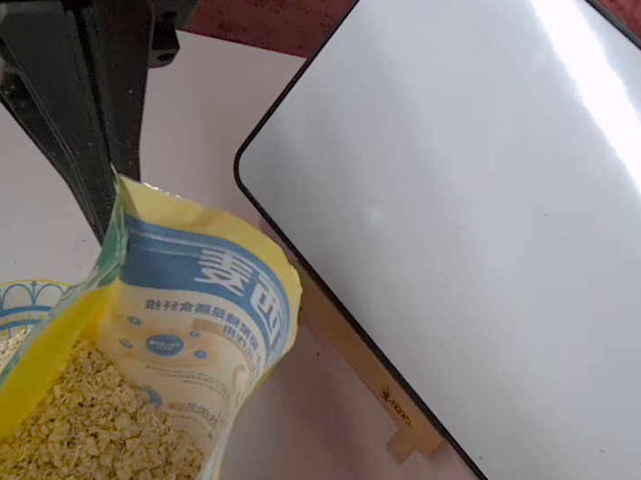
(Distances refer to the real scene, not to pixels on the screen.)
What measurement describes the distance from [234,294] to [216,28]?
2.318ft

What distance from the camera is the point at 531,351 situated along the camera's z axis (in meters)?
0.451

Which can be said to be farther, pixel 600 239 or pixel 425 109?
pixel 425 109

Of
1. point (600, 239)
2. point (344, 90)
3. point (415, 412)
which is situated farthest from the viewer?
point (344, 90)

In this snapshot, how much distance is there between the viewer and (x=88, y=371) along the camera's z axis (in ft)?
0.799

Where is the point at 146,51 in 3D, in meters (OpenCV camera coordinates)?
(-0.058, -0.059, 0.209)

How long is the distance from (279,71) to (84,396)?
0.627 meters

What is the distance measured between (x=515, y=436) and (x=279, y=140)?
1.005 feet

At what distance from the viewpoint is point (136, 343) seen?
0.242 metres

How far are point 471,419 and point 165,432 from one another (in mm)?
291

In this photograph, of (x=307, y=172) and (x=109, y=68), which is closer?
(x=109, y=68)

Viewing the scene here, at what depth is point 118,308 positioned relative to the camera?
0.764 ft

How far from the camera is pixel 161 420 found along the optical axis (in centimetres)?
25.5

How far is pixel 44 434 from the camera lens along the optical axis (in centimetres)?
23.6

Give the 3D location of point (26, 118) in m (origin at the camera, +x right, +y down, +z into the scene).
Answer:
(-0.107, -0.041, 0.228)

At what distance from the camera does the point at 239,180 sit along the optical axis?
0.558 metres

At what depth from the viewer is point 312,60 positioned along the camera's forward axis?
0.529m

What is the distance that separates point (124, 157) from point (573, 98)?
35.2 cm

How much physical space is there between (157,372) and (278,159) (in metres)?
0.318

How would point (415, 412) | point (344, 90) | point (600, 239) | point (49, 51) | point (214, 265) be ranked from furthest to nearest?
point (344, 90) → point (415, 412) → point (600, 239) → point (214, 265) → point (49, 51)

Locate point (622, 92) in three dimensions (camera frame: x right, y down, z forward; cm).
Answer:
(21.9, -9.9, 42.7)

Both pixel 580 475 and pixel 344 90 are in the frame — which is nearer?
pixel 580 475

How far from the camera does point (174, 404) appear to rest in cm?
25.3
